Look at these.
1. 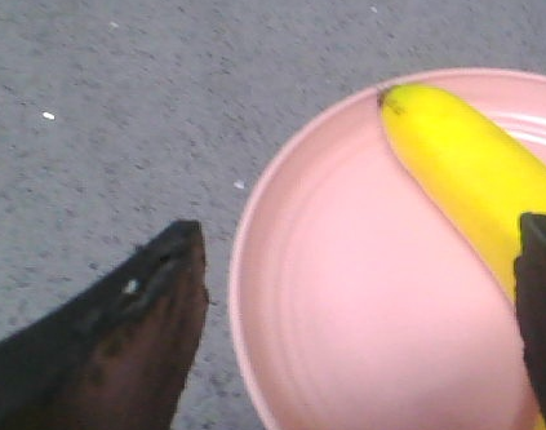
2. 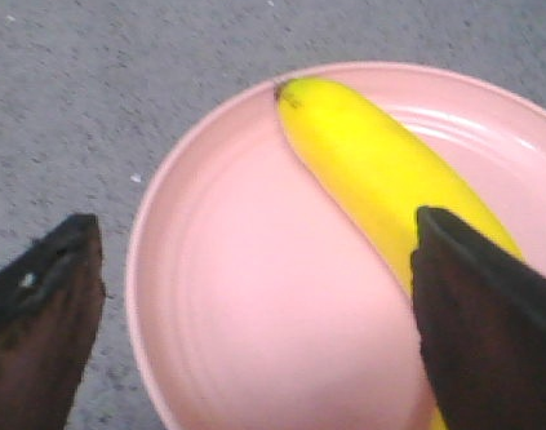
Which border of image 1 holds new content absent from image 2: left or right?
left

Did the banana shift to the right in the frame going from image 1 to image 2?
no

